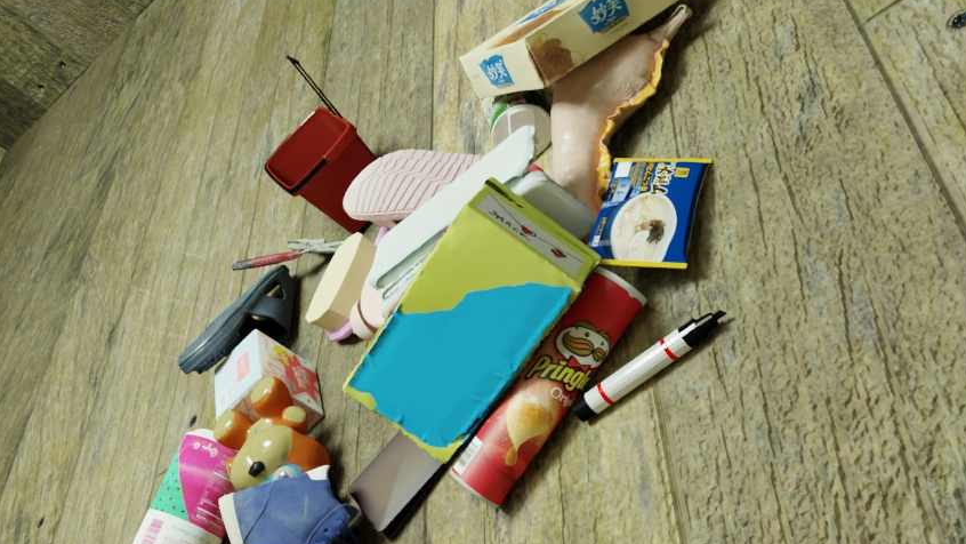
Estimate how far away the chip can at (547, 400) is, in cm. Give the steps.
Edge pixels: (623, 280), (472, 491)
Actual size across the line of sight ≈ 21.9 cm
Size in pixels = √((623 - 472)² + (491 - 280)²) = 259 px
Focal length ≈ 1050 px
Depth = focal length × actual size / size in pixels = 1050 × 21.9 / 259 = 88.8 cm
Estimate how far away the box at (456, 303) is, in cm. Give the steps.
Edge pixels: (546, 215), (395, 424)
Actual size across the line of sight ≈ 22.1 cm
Size in pixels = √((546 - 395)² + (424 - 215)²) = 258 px
Depth = focal length × actual size / size in pixels = 1050 × 22.1 / 258 = 89.9 cm
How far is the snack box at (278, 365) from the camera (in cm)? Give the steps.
Edge pixels: (214, 380), (318, 380)
Actual size across the line of sight ≈ 11.9 cm
Size in pixels = 318 - 214 = 104 px
Depth = focal length × actual size / size in pixels = 1050 × 11.9 / 104 = 120.1 cm
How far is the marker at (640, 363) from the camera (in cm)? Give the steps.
Edge pixels: (574, 414), (725, 311)
Actual size across the line of sight ≈ 14.6 cm
Size in pixels = √((725 - 574)² + (414 - 311)²) = 183 px
Depth = focal length × actual size / size in pixels = 1050 × 14.6 / 183 = 83.8 cm
